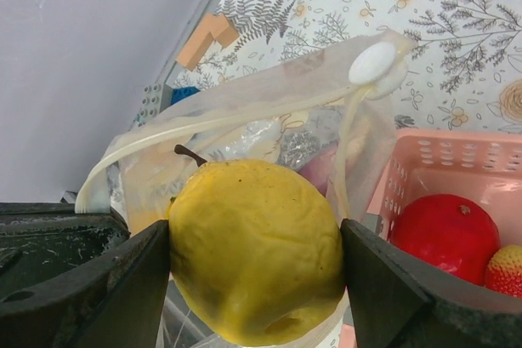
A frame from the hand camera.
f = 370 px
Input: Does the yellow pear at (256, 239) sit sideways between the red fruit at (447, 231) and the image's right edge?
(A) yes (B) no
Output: B
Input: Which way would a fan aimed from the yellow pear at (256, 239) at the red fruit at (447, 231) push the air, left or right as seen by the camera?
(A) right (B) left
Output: A
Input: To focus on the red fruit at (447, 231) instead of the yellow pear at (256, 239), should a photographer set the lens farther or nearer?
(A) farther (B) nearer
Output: A
